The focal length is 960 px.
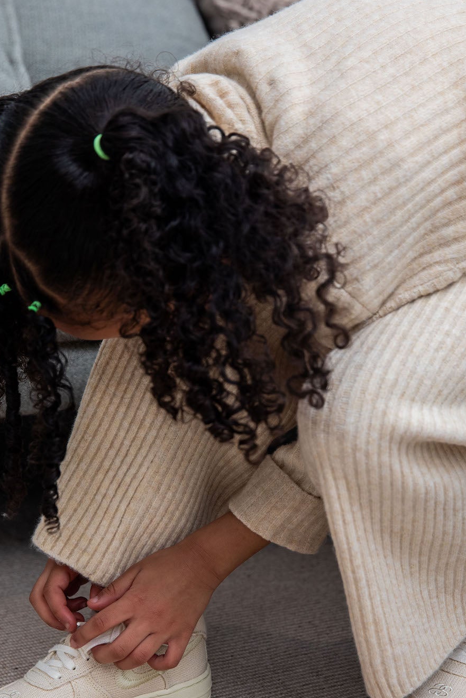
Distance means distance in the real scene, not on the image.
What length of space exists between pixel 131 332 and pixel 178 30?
0.92 meters

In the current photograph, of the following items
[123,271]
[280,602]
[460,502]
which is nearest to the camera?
[123,271]

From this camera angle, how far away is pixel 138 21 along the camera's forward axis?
1.49 m

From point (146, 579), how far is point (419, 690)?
0.83 feet

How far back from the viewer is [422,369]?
73cm

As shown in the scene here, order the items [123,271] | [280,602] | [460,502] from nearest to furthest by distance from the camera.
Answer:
[123,271] → [460,502] → [280,602]

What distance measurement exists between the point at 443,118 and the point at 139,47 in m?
0.82

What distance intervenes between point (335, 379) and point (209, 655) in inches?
14.3

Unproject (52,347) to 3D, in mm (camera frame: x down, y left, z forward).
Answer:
(0, 136, 731)

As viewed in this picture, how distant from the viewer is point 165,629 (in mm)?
806

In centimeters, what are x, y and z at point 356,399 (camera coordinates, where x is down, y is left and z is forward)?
(4, -9, 73)

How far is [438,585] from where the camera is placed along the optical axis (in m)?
0.78

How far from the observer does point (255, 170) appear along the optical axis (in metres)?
0.67

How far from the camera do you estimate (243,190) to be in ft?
2.17

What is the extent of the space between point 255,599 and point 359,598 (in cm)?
35

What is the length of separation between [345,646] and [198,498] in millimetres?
246

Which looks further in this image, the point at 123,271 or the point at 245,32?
the point at 245,32

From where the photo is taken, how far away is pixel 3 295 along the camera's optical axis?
0.75m

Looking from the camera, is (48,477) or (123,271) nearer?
(123,271)

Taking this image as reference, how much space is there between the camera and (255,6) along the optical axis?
4.86 feet

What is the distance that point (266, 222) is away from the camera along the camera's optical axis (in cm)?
67

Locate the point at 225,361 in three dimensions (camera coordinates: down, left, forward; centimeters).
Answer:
(1, 1, 69)

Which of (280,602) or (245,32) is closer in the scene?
(245,32)
